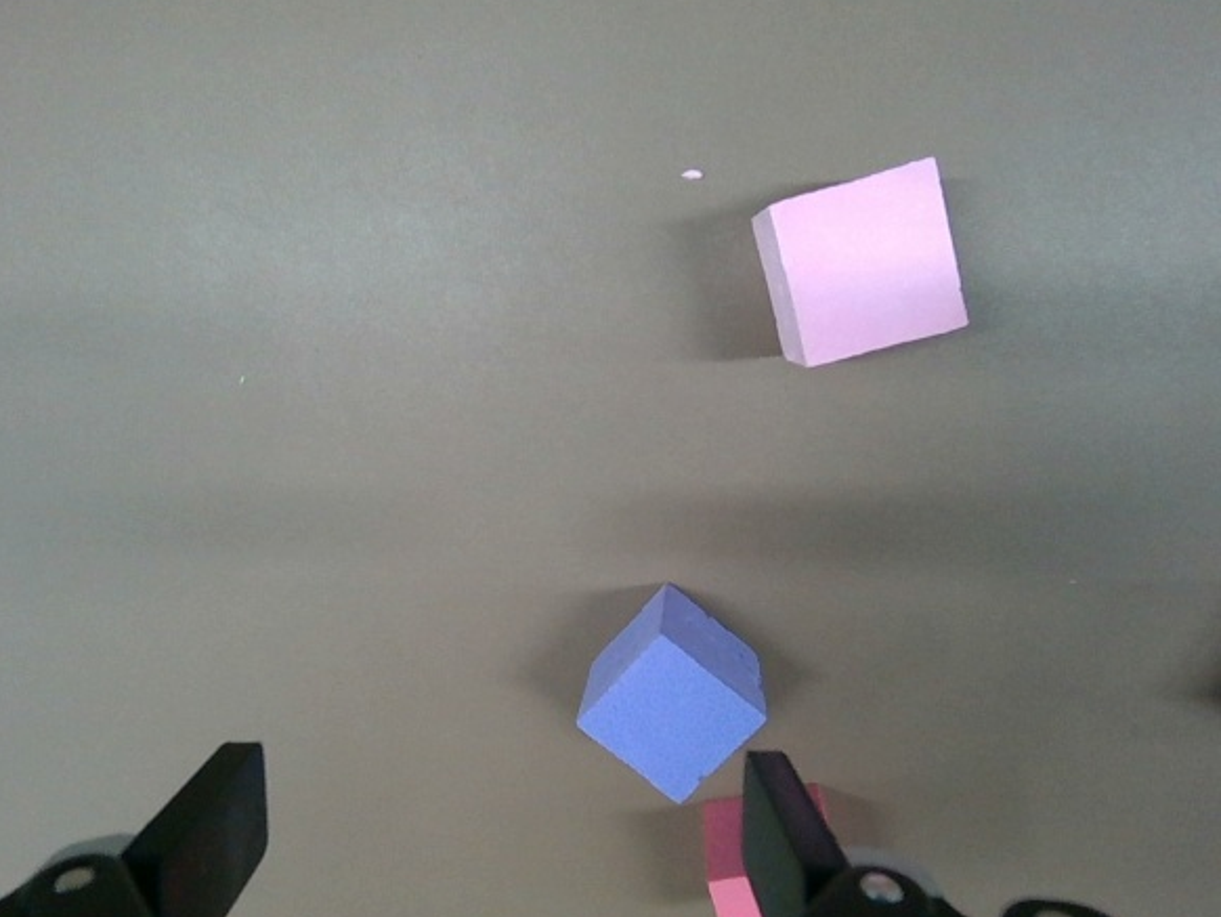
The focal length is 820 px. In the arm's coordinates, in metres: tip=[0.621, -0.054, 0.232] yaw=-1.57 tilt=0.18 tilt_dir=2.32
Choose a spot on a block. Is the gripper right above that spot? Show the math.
Block: at (854, 254)
Spot straight below the gripper: (599, 512)
Error right in the image ≈ 0.099 m
Error up in the image ≈ 0.115 m
Image right, in the arm's axes = (cos(yaw), sin(yaw)) = (cos(-1.57), sin(-1.57)) = (0.001, -1.000)
Image up, in the arm's axes = (-sin(yaw), cos(yaw)) = (1.000, 0.001)
Move = error right · image right + error up · image up = 0.099 · (0.001, -1.000) + 0.115 · (1.000, 0.001) = (0.115, -0.099) m
New position = tip + move = (0.621, -0.054) + (0.115, -0.099) = (0.736, -0.153) m
Distance to move = √(0.115² + (-0.099)²) = 0.152 m
Lined up (within 0.02 m)? 0.152 ≥ 0.02, so no
